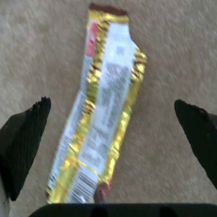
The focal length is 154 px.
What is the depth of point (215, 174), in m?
0.085
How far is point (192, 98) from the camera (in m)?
0.197
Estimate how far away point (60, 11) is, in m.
0.213
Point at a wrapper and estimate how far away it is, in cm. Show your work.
Location: (101, 116)
Endpoints: (74, 103), (131, 116)
Apparent span = √((131 - 74)² + (116 - 103)²) = 58 px
Physical span ≈ 7.4 cm
Distance = focal length × physical span / apparent span = 154 × 7.4 / 58 = 19.6 cm
